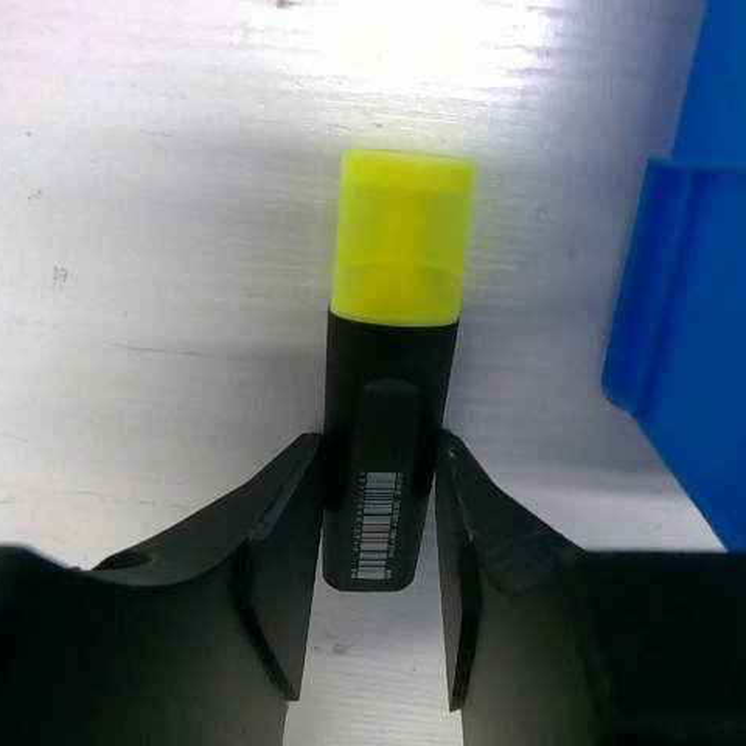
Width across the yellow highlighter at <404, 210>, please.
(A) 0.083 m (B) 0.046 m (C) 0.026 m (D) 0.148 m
(C) 0.026 m
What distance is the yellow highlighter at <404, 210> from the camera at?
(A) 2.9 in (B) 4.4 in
(B) 4.4 in
